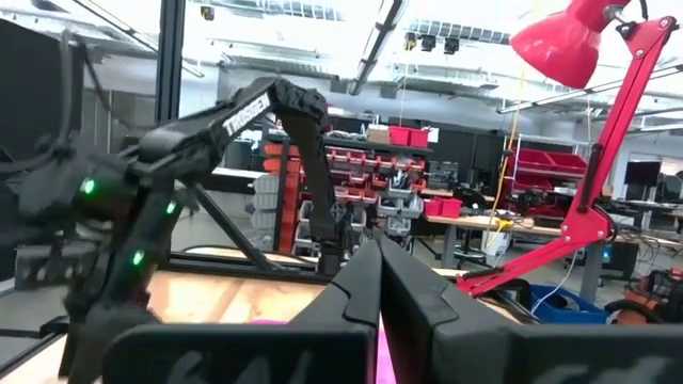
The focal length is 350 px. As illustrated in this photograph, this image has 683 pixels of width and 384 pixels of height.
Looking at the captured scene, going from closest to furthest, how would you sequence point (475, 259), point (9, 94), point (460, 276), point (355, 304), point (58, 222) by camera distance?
point (355, 304) < point (58, 222) < point (460, 276) < point (9, 94) < point (475, 259)

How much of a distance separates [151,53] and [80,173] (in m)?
5.480

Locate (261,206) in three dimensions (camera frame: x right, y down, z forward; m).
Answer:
(-0.795, 0.122, 3.298)

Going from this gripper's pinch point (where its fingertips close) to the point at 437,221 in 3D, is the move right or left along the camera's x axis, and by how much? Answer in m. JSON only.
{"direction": "right", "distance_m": 0.718}

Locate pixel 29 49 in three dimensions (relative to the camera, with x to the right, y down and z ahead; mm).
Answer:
(-2334, -1067, 2504)

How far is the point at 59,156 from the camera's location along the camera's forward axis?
0.307m

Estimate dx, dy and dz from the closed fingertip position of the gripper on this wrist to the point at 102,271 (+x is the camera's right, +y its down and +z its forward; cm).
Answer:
(-23.5, 5.4, 20.6)

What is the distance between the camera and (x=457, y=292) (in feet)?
0.225

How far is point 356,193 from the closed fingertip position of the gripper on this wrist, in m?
2.666

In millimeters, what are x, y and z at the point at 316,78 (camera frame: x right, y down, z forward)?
(-441, -1811, 5363)

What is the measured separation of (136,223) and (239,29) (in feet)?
17.136

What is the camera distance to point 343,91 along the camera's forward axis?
5.368 m

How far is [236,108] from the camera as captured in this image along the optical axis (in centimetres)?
44.8

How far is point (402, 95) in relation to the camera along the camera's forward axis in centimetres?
528.1

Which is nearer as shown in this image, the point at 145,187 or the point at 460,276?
the point at 145,187

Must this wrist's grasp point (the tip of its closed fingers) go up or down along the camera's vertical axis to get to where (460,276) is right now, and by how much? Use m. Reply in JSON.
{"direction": "down", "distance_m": 0.131}

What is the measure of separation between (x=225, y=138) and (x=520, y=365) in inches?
17.17

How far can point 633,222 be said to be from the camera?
11.573ft

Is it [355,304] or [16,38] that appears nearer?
[355,304]

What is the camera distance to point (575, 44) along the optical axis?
18.13 inches

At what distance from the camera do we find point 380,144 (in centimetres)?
278.2

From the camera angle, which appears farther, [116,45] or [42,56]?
[116,45]

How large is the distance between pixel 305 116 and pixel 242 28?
4.986m

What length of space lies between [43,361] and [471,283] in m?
0.623

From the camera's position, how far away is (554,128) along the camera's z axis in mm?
5340

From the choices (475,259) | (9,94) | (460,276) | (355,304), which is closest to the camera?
(355,304)

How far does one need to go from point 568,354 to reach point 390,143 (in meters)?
2.840
